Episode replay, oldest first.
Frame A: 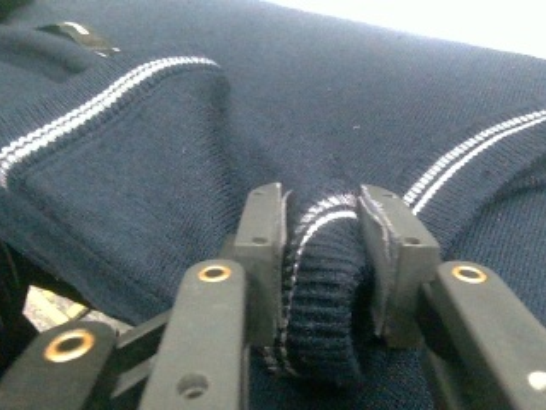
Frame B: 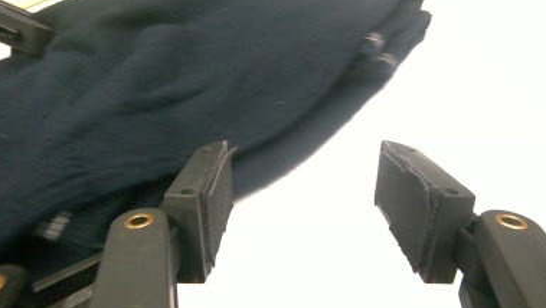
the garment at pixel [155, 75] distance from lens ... 21.6 cm
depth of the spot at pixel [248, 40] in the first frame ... 20.2 cm
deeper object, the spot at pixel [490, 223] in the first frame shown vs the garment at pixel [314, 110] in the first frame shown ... the garment at pixel [314, 110] in the first frame shown
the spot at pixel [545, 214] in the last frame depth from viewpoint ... 15.0 cm
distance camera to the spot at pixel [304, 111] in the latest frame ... 18.9 cm
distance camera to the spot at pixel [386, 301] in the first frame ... 8.0 cm
